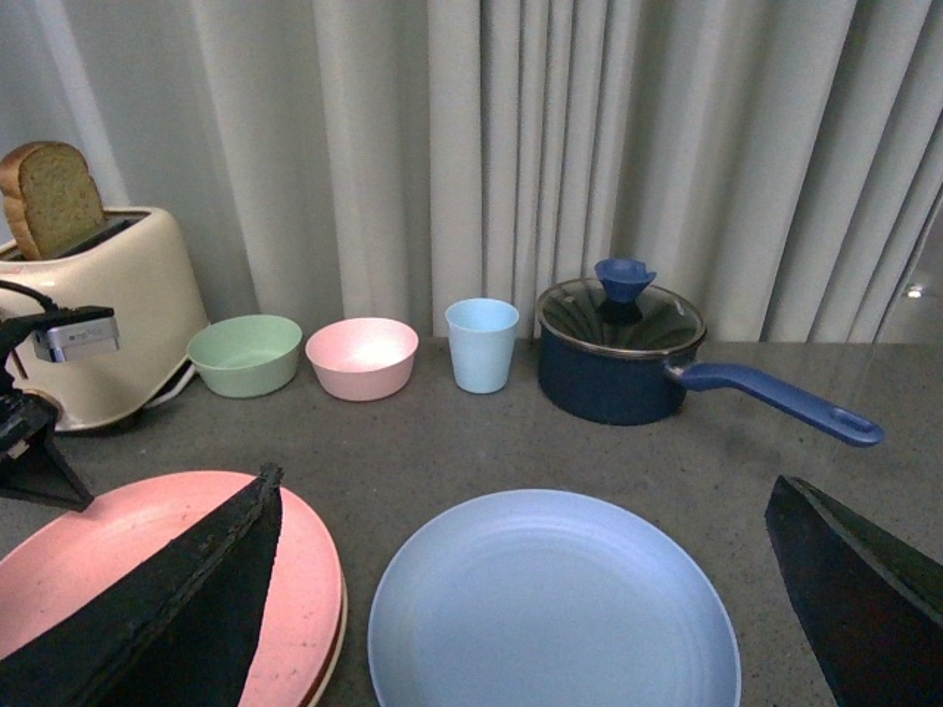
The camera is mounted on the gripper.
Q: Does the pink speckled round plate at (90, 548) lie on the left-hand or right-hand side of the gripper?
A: left
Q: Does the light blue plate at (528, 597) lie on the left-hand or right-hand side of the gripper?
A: right
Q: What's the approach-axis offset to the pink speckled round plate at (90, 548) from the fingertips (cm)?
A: 20.8
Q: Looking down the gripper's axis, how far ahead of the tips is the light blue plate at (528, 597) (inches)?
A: 7.4
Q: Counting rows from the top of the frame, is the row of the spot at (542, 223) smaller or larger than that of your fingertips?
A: smaller
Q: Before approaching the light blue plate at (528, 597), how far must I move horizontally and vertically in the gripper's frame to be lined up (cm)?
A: 3.0 to the right / 26.8 down
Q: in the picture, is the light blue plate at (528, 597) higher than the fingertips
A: no
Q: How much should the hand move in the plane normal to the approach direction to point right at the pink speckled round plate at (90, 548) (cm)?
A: 27.4 to the left / 24.7 down
